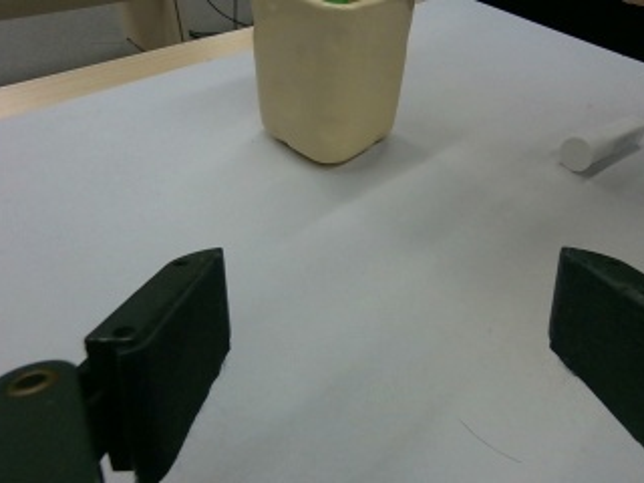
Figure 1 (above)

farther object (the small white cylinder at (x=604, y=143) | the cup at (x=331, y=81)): The small white cylinder
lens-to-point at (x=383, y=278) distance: 24.4 cm
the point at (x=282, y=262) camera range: 25.0 cm
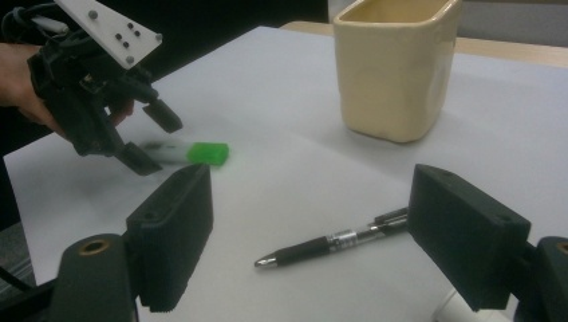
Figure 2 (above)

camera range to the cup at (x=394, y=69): 22.1 cm
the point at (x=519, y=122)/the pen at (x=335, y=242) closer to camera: The pen at (x=335, y=242)
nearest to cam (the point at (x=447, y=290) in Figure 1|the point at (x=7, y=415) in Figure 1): The point at (x=7, y=415) in Figure 1
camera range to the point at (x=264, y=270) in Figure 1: 24.6 cm
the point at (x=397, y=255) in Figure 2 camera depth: 19.7 cm
